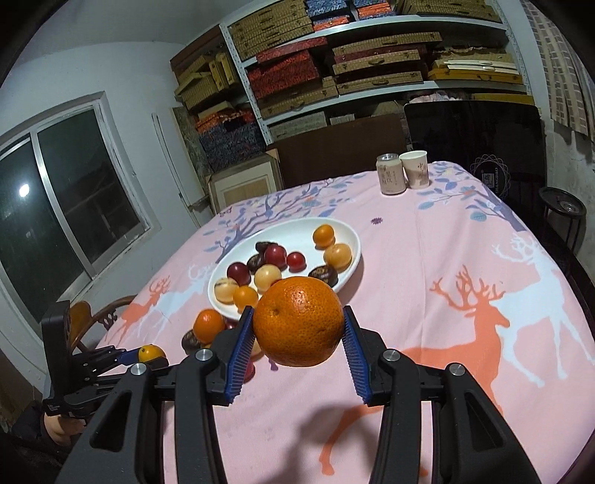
Operator: For my depth test, please say which of the pink deer-print tablecloth at pixel (465,261) and the drink can at pixel (391,175) is the farther object.
Robot: the drink can
Operator: How much distance separates the camera from the spot at pixel (122,157)? No need to be exact.
Robot: 1.10 meters
Operator: Depth of the spot at pixel (137,285) minus depth of the spot at pixel (279,451)? No need to be exact.
Robot: 1.04 meters
Operator: For the spot at pixel (239,352) and the spot at pixel (385,311), whose distance to the camera is larger?
Robot: the spot at pixel (385,311)
Operator: What is the depth value of the spot at pixel (269,68)? No need to be exact.
Robot: 1.04 meters
Operator: Distance of the spot at pixel (124,238) from the lens? No need to be exact.
Robot: 1.21 meters
Operator: How distant is the drink can at pixel (391,175) from the pink deer-print tablecloth at pixel (465,261)? No need to be exact.
Robot: 0.30 meters
